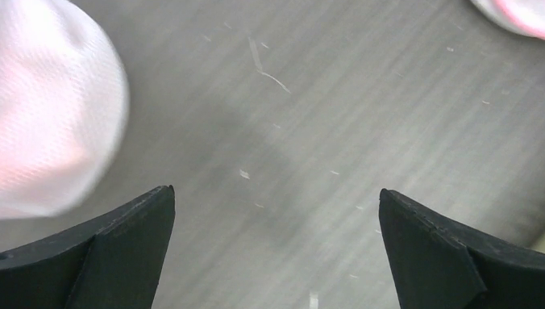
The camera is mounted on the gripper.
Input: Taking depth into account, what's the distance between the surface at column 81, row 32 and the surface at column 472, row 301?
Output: Straight line: 0.260 meters.
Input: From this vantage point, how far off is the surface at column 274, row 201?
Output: The depth is 0.293 meters.
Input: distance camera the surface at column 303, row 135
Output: Around 0.298 meters.
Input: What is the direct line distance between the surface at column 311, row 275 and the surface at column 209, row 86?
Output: 0.180 meters or so.
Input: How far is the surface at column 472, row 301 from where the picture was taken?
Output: Somewhere near 0.076 meters.
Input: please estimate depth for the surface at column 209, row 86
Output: About 0.296 meters from the camera.
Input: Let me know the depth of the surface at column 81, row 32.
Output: The camera is 0.234 meters from the surface at column 81, row 32.
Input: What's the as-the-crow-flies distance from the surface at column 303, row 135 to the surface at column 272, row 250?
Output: Around 0.100 meters.
